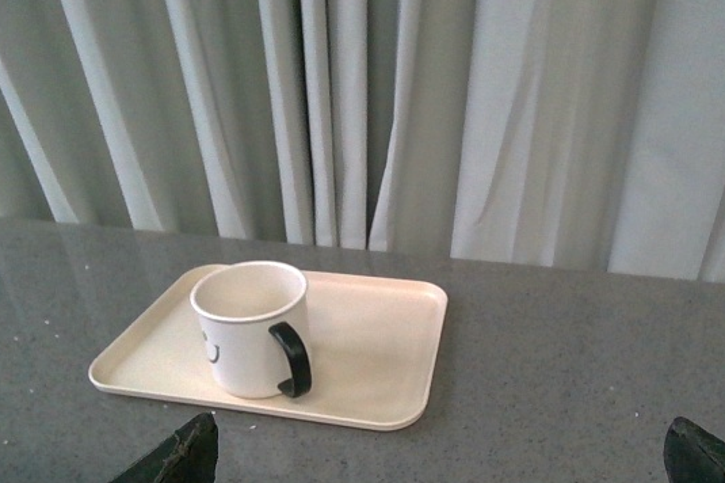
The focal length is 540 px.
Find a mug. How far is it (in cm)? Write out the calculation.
Position in the image: (251, 304)
Endpoints: (247, 263), (253, 398)
Size in pixels = sqrt((253 - 247)^2 + (398 - 263)^2) = 135 px
Physical size ≈ 11.7 cm
Distance from the camera = focal length * physical size / size in pixels = 540 * 11.7 / 135 = 46.8 cm
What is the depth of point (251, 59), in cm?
61.5
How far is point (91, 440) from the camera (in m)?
0.416
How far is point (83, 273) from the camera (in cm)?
64.4
